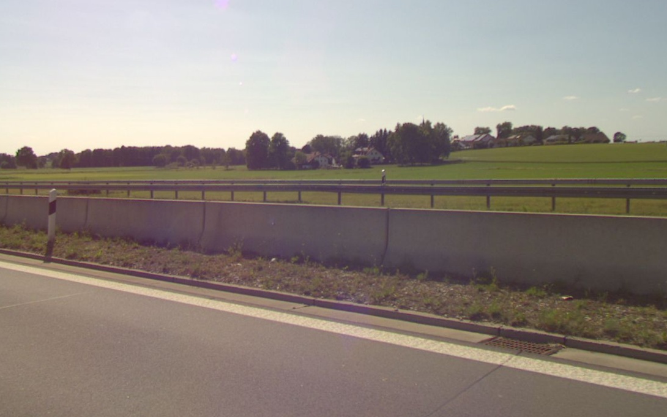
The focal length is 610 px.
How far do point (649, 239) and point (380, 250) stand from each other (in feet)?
9.85

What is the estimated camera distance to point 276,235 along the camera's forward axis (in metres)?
9.30

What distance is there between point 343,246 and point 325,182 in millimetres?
15975

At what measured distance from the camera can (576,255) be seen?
22.9 ft

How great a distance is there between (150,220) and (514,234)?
654 centimetres

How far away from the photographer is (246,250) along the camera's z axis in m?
9.33

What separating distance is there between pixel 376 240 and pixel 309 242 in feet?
3.62

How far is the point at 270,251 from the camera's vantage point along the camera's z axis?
920cm

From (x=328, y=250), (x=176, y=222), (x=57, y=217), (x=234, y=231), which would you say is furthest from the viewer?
(x=57, y=217)

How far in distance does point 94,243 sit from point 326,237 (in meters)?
5.03

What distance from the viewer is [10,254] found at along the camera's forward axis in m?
11.2

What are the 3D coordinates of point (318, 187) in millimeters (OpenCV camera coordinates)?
(-651, -815, 24475)

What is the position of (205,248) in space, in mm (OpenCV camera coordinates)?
(-2121, 647, 9940)

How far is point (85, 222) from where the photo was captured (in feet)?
39.7

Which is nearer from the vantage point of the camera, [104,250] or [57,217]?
[104,250]

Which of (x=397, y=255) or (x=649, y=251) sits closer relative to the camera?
(x=649, y=251)

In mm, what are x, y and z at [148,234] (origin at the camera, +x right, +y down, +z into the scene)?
(-3397, 482, 10940)

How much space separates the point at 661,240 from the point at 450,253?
219 cm

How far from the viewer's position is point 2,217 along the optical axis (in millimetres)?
14163

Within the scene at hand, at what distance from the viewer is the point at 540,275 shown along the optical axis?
23.2 feet

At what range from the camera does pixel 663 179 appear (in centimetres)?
1764

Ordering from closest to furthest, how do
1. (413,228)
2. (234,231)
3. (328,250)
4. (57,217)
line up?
(413,228)
(328,250)
(234,231)
(57,217)

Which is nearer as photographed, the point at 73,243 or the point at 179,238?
the point at 179,238
